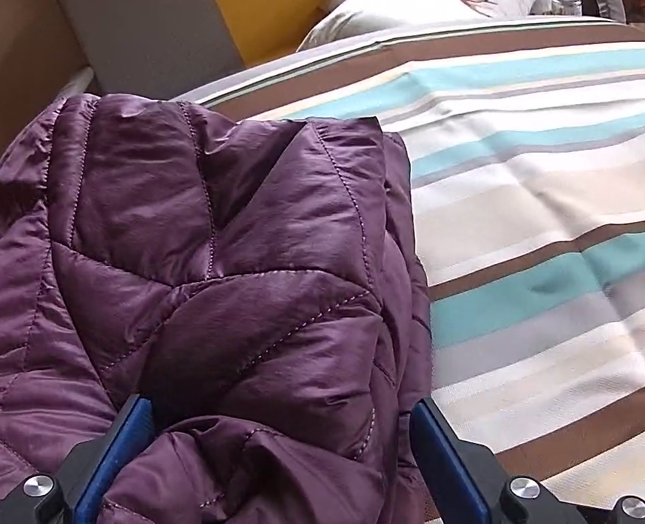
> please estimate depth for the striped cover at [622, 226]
approx. 18.1 centimeters
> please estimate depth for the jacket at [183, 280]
approx. 12.5 centimeters
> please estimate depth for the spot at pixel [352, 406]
approx. 8.8 centimeters
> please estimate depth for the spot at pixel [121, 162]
approx. 14.9 centimeters
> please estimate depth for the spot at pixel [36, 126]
approx. 16.8 centimeters
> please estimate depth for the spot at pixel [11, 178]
approx. 15.3 centimeters
